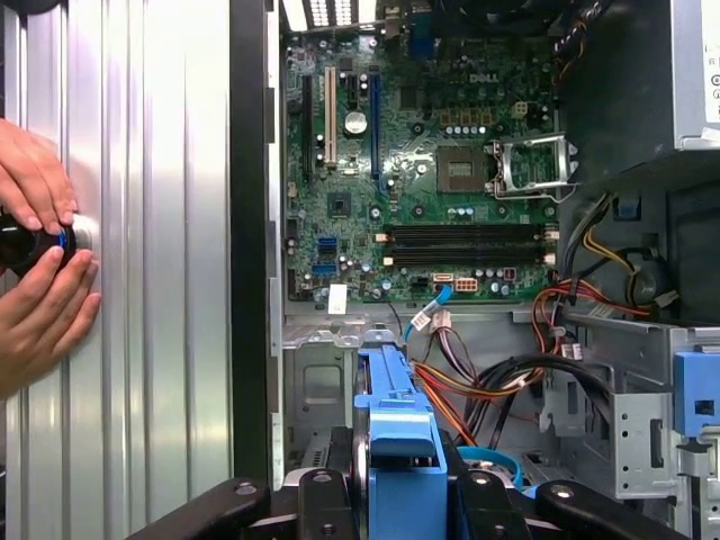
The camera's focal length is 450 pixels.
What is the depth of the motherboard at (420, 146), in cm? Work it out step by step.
Actual size ≈ 23.0 cm
Opposite edges: (420, 300), (421, 47)
Apparent size = √((421 − 420)² + (300 − 47)²) = 253 px
Distance from the camera = focal length × actual size / apparent size = 450 × 23.0 / 253 = 40.9 cm
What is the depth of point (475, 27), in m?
0.345
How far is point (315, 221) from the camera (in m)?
0.405
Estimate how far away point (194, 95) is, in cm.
42.5
